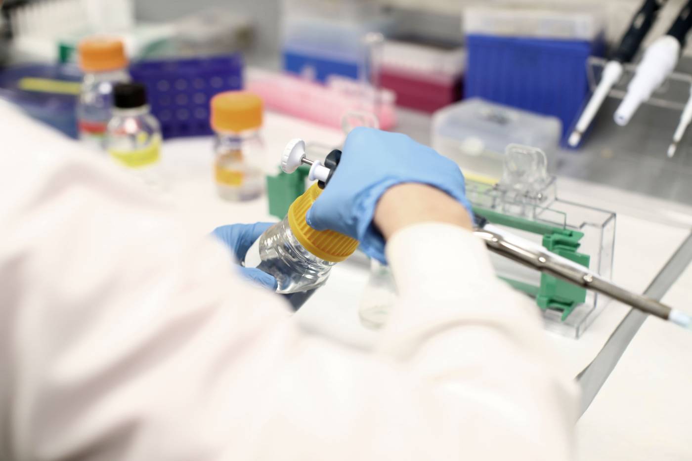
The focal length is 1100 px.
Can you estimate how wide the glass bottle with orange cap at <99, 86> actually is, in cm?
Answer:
5.0
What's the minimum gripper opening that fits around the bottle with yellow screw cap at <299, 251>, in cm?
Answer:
5.2
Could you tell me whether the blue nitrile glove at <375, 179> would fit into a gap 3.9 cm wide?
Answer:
no
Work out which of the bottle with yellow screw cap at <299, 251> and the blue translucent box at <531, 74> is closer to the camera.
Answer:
bottle with yellow screw cap
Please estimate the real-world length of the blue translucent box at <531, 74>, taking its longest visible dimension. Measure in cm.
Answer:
13.0
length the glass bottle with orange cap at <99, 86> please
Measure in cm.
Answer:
11.4
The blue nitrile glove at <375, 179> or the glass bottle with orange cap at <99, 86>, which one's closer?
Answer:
blue nitrile glove
